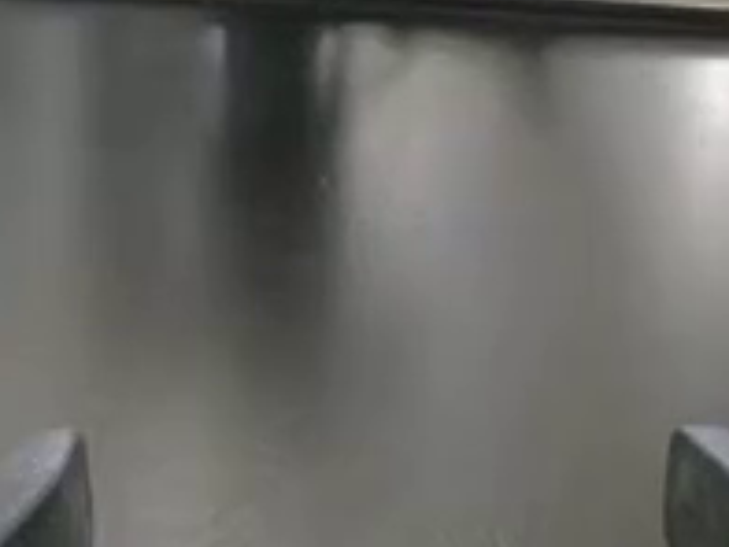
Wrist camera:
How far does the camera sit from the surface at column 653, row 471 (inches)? approximately 13.1 inches
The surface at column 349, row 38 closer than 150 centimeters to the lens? yes
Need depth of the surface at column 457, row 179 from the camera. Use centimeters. approximately 49.4 centimeters
